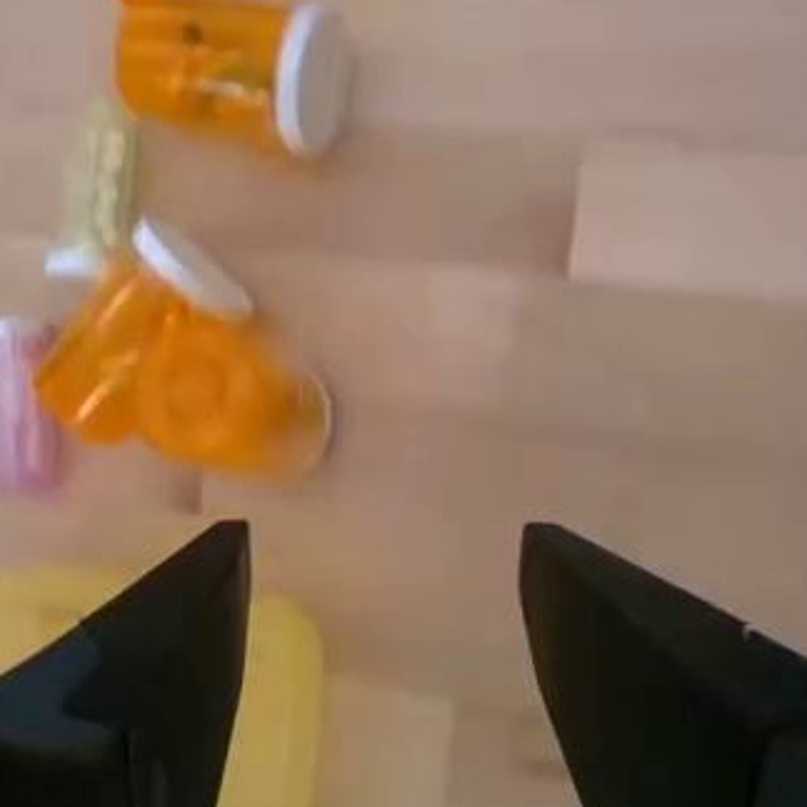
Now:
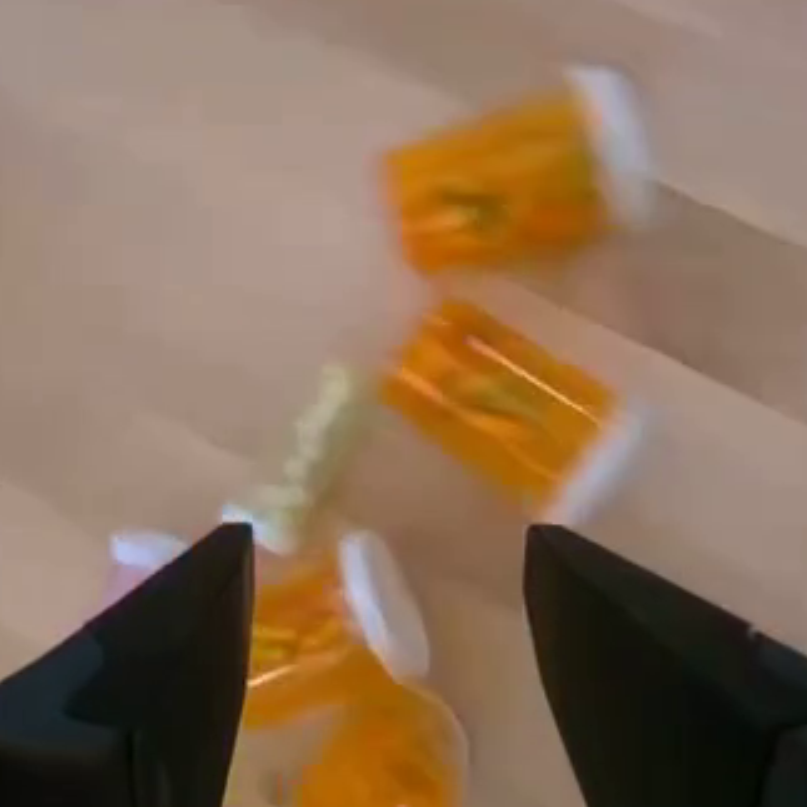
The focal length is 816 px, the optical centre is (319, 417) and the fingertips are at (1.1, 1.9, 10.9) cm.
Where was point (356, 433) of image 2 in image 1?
[142, 161]
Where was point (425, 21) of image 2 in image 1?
out of view
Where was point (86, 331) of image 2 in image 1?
out of view
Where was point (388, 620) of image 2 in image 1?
[192, 272]
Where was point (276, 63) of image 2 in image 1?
out of view
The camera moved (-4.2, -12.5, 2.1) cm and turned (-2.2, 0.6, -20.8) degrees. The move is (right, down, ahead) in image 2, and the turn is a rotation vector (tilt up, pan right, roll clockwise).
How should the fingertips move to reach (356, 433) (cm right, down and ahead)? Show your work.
Same point in image 1: (142, 161)
Lens distortion: small
Corrected for the turn = (142, 161) rotated by (2.2, -0.6, 20.8) degrees = (241, 78)
Parallax in y = 78 - 433 = -355 px
Pixels from centre = 78 - 417 = -339 px
Depth = (focal length × move down - pixels from centre × move ahead) / parallax = (816 × (-12.5) - (-339) × 2.1) / (-355) = (-10200 - (-711.9)) / (-355) = -9488.1 / (-355) = 26.7 cm
Right of the camera = (x - centre x) × depth / focal length = (356 - 319) × 26.7 / 816 = 1.2 cm
Down from the camera = (y - centre y) × depth / focal length = (433 - 417) × 26.7 / 816 = 0.5 cm
From the fingertips = (right, down, depth) - fingertips = (1.2, 0.5, 26.7) - (1.1, 1.9, 10.9) = (0.1, -1.4, 15.8) cm
Would closing now pinch that exact spot? no
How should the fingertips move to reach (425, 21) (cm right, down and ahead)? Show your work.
Same point in image 1: out of view, so can't triangulate
Estimated depth ≈ 26.8 cm
Right of the camera = (x - centre x) × depth / focal length = (425 - 319) × 26.8 / 816 = 3.5 cm
Down from the camera = (y - centre y) × depth / focal length = (21 - 417) × 26.8 / 816 = -13.0 cm
From the fingertips = (right, down, depth) - fingertips = (3.5, -13.0, 26.8) - (1.1, 1.9, 10.9) = (2.4, -14.9, 15.9) cm
Would closing now pinch that exact spot? no
